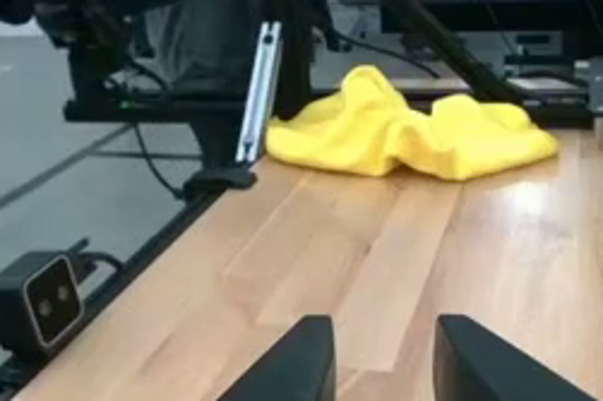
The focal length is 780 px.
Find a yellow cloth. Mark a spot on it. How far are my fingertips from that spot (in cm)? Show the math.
Where the fingertips would meet: pixel (397, 344), depth: about 10.9 cm
Yellow cloth: pixel (356, 133), depth: about 69.0 cm
Ahead = object depth - fingertip depth = 69.0 - 10.9 = 58.1 cm
Right of the fingertips: about 2.0 cm
Down from the fingertips: about -8.8 cm
Distance = sqrt(ahead^2 + right^2 + down^2) = sqrt(58.1^2 + 2.0^2 + (-8.8)^2) = 58.8 cm
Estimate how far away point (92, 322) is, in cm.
48.9
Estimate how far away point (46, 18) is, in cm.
85.2
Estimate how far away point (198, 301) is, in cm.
50.1
